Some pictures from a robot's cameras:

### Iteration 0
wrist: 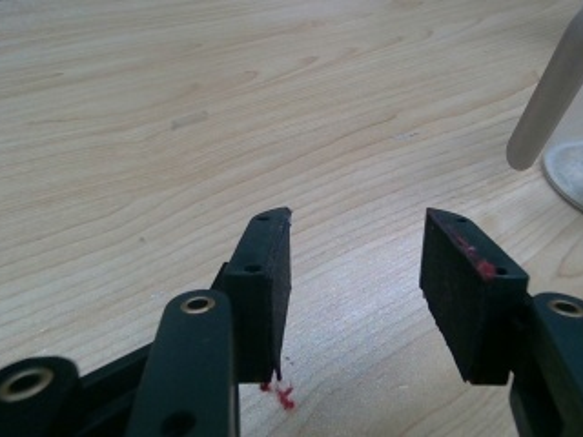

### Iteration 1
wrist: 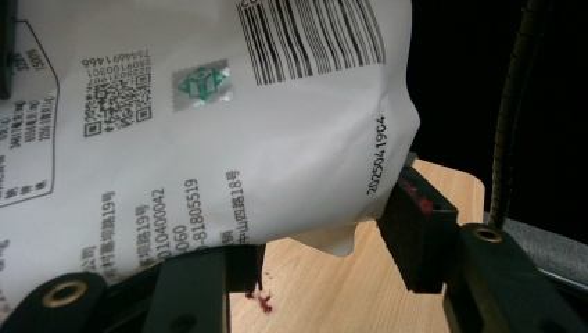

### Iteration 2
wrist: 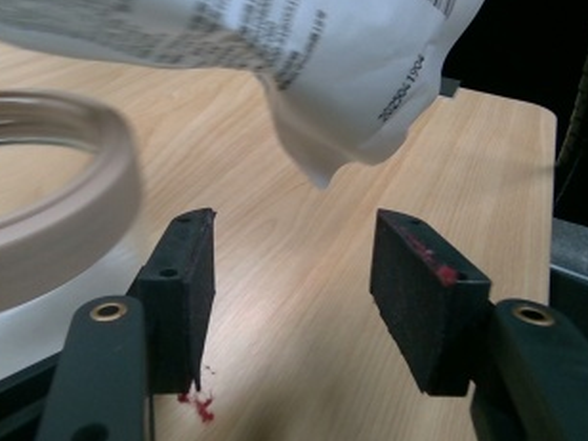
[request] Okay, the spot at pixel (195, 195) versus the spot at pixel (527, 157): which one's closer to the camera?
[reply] the spot at pixel (195, 195)
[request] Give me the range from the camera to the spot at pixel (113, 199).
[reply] 88 mm
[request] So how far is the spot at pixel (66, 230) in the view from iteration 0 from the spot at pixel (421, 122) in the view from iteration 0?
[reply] 195 mm
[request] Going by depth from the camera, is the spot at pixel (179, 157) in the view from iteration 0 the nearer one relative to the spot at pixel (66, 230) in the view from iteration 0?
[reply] no
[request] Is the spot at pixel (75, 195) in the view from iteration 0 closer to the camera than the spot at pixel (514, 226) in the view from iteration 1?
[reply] yes
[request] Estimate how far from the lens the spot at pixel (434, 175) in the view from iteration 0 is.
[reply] 199 mm
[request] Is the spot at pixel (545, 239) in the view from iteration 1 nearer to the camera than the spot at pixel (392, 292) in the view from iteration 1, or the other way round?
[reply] the spot at pixel (392, 292) in the view from iteration 1
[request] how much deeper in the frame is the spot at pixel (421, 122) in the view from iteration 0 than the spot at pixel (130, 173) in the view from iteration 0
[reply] 31 mm
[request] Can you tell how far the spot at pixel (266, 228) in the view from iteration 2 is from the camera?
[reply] 223 mm
